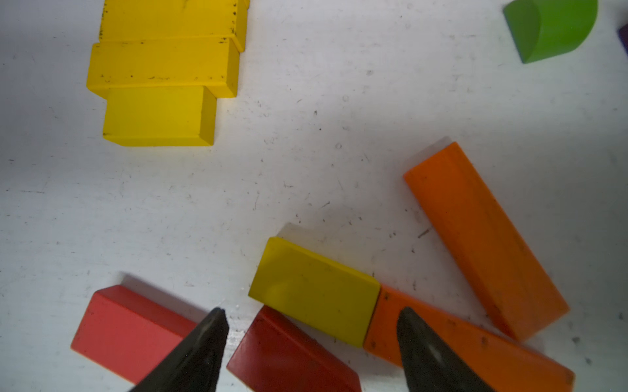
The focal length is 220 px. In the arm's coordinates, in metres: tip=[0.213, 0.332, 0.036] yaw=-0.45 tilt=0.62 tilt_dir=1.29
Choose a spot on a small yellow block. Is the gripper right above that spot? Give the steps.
Small yellow block: at (313, 291)
Where the gripper would land: (316, 308)
Offset right in the picture ≈ -0.001 m
Offset up in the picture ≈ 0.007 m
Picture right, in the arm's axes = (cos(yaw), sin(yaw)) = (cos(-0.45), sin(-0.45)) = (0.900, -0.435)
Picture up, in the arm's axes = (-sin(yaw), cos(yaw)) = (0.435, 0.900)
Move = offset right × picture right + offset up × picture up = -0.001 × (0.900, -0.435) + 0.007 × (0.435, 0.900) = (0.002, 0.007) m
Target = tip + move = (0.213, 0.332) + (0.002, 0.007) = (0.215, 0.339) m
Distance to move = √(0.002² + 0.007²) = 0.007 m
Lined up (within 0.02 m)? 0.007 < 0.02, so yes
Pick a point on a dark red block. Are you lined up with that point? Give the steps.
Dark red block: at (288, 352)
Where the gripper would land: (316, 308)
Offset right in the picture ≈ -0.013 m
Offset up in the picture ≈ -0.020 m
Picture right, in the arm's axes = (cos(yaw), sin(yaw)) = (cos(-0.45), sin(-0.45)) = (0.900, -0.435)
Picture up, in the arm's axes = (-sin(yaw), cos(yaw)) = (0.435, 0.900)
Move = offset right × picture right + offset up × picture up = -0.013 × (0.900, -0.435) + (-0.020) × (0.435, 0.900) = (-0.020, -0.012) m
Target = tip + move = (0.213, 0.332) + (-0.020, -0.012) = (0.193, 0.320) m
Distance to move = √((-0.020)² + (-0.012)²) = 0.023 m
Lined up (within 0.02 m)? 0.023 ≥ 0.02, so no
